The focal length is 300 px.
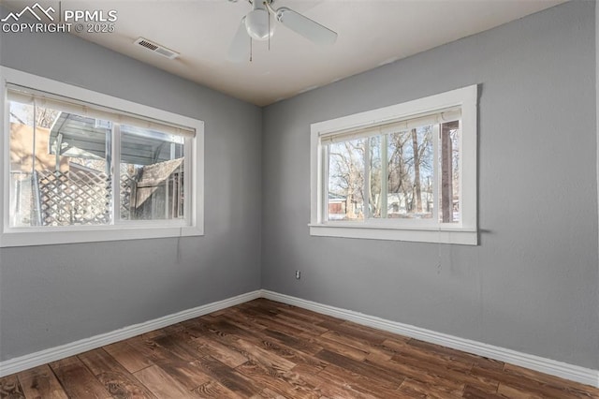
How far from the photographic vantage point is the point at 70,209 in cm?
242

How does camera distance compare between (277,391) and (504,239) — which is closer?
(277,391)

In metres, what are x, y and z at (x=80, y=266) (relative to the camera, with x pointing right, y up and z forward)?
(-1.76, -0.54, 2.36)

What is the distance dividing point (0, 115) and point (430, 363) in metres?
3.52

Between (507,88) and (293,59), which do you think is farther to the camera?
(293,59)

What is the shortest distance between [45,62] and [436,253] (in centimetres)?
342

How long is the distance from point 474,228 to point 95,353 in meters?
3.14

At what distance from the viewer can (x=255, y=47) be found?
255 cm

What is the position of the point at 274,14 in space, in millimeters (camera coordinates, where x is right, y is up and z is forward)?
(-152, 1132, 1809)

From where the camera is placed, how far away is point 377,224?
115 inches

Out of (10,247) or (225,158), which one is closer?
(10,247)

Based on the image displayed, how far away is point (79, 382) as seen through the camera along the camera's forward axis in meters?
1.94

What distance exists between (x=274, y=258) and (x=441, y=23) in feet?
9.63

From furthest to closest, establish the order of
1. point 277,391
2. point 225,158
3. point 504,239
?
point 225,158 → point 504,239 → point 277,391

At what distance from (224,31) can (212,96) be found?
3.79 feet

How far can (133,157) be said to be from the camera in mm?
2828

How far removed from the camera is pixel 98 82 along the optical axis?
97.9 inches

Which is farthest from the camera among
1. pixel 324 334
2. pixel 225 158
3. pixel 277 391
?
pixel 225 158

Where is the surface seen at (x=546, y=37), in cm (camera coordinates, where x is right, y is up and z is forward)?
(173, 113, 207)

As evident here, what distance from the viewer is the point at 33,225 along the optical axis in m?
2.23

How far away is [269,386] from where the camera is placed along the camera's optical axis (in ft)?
6.29

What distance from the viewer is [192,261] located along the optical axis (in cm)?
315

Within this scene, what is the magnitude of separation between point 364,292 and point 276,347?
1016 mm
